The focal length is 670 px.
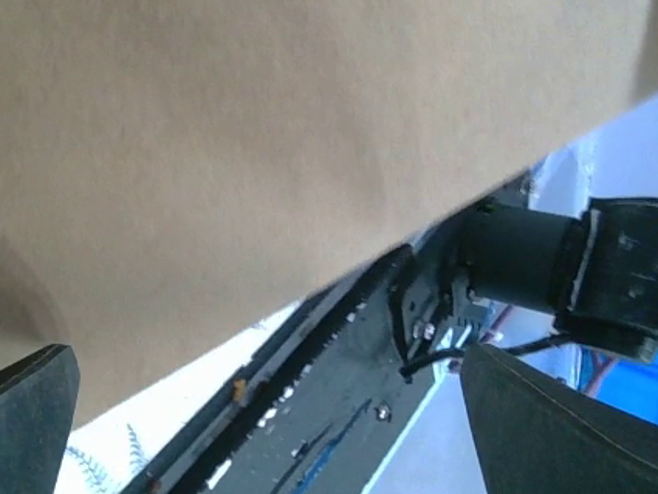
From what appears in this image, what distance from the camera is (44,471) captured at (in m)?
0.122

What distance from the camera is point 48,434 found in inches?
4.90

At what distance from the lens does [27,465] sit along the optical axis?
114mm

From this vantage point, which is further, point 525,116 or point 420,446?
point 420,446

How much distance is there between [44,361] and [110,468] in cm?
11.7

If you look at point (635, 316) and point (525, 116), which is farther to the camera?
point (635, 316)

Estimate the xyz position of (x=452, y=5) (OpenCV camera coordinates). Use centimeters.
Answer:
(2.6, -5.1, 14.5)

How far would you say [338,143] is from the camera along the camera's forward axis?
0.153m

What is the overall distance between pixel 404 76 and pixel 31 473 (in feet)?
0.363

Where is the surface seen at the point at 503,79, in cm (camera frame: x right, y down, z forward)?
(4.0, -3.8, 15.8)

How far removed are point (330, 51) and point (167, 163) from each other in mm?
42

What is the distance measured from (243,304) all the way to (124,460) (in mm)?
103

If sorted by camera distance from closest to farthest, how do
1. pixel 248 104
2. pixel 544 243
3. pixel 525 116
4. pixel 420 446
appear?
pixel 248 104
pixel 525 116
pixel 544 243
pixel 420 446

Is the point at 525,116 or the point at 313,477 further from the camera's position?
the point at 313,477

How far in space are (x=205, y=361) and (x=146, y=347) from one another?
98 millimetres

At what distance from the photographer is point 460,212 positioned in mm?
427

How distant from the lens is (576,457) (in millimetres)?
96

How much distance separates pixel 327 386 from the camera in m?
0.341

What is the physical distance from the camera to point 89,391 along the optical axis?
0.527 feet

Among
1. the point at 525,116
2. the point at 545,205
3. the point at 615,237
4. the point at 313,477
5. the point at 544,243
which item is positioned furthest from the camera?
the point at 545,205

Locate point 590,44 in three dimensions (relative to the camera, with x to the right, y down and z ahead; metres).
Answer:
(0.060, -0.047, 0.159)

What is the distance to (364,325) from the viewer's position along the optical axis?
1.178 ft

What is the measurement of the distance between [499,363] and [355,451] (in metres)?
0.265
